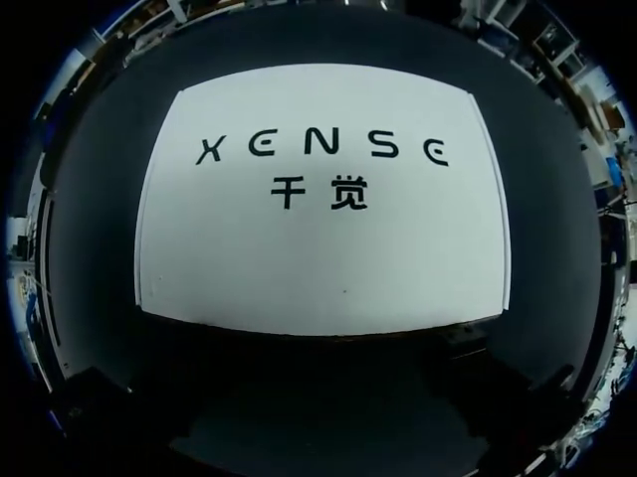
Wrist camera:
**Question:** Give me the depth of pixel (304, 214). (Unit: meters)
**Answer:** It's roughly 0.089 meters from the lens.

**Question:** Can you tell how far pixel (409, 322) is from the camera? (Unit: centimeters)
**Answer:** Approximately 8.4 centimeters.

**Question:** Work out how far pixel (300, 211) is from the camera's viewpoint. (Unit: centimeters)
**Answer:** Pixel (300, 211) sits about 8.9 centimeters away.

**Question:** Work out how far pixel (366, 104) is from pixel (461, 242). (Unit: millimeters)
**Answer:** Roughly 89 millimeters in a straight line.

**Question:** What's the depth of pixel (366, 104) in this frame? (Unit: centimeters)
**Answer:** The camera is 9.6 centimeters from pixel (366, 104).

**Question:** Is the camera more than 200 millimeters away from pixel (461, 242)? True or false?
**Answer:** False

